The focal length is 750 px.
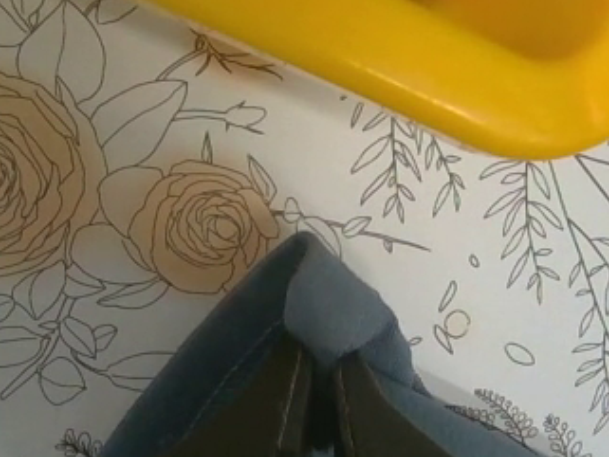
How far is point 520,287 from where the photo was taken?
0.158m

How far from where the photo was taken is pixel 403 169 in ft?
0.494

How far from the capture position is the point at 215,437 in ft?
0.302

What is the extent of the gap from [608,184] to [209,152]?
0.276 ft

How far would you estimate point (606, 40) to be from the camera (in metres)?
0.087

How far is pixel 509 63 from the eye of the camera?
0.281 feet

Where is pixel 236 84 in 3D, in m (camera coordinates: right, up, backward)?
(-0.013, 0.027, -0.143)

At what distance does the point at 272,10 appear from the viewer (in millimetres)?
81

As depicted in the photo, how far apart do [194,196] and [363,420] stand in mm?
64

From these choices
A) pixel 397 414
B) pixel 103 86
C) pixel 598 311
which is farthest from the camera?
pixel 598 311

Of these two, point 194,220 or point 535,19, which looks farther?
point 194,220

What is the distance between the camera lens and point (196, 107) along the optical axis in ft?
0.469

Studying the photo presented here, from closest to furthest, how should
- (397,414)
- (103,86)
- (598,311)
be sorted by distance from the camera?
1. (397,414)
2. (103,86)
3. (598,311)

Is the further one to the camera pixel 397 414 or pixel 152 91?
pixel 152 91

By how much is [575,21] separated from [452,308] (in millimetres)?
78

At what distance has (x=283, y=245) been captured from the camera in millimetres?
148

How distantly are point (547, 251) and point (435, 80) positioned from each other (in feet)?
0.278

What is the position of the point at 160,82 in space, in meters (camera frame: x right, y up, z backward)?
(-0.027, 0.027, -0.141)

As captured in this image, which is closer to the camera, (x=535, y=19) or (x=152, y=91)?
(x=535, y=19)

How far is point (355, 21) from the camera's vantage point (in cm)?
8.2

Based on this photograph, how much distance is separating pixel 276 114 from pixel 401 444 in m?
0.076

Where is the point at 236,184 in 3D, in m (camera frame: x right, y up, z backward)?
(-0.013, 0.008, -0.146)
